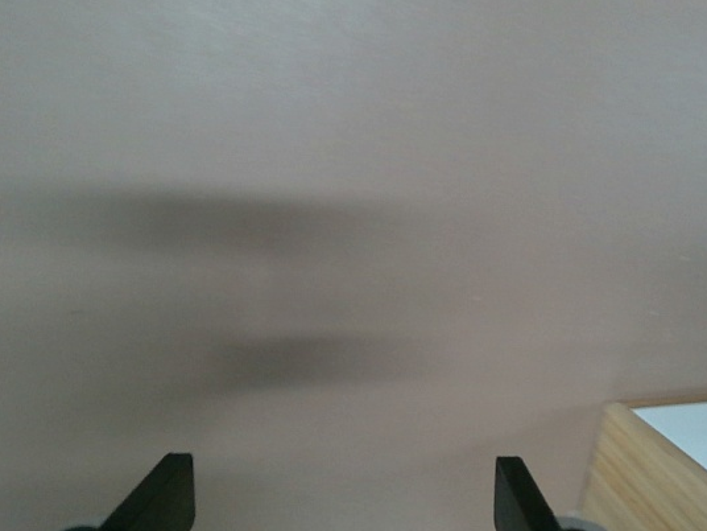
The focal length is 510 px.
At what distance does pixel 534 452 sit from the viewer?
379mm

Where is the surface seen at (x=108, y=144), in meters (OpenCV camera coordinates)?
(-0.123, -0.061, 0.263)

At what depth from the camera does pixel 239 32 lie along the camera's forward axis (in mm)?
259

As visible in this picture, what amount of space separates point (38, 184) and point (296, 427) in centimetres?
20.1

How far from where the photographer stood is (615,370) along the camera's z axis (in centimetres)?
37.2

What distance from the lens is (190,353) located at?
0.30 m

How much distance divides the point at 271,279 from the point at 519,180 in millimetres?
162

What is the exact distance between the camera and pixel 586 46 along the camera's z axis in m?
0.29

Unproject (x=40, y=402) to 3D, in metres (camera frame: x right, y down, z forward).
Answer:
(-0.177, 0.077, 0.295)

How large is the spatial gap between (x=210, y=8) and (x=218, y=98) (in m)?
0.04

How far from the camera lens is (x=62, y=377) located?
29.3 cm

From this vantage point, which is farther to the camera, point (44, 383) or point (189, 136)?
point (44, 383)

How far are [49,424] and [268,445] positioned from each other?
127mm

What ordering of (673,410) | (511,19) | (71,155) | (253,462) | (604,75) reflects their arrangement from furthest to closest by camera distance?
(673,410), (253,462), (604,75), (511,19), (71,155)

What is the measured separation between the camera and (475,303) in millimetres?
330

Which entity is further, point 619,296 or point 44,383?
point 619,296

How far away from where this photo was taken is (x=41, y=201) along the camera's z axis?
0.27m

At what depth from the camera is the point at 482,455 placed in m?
0.37

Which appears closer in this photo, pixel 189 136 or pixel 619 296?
pixel 189 136

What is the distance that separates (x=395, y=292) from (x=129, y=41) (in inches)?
7.64

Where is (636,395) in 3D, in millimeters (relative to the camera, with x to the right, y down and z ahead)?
(221, 101, 384)

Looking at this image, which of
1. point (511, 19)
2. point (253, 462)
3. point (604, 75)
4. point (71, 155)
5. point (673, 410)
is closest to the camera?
point (71, 155)

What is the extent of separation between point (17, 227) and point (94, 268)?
0.131 ft
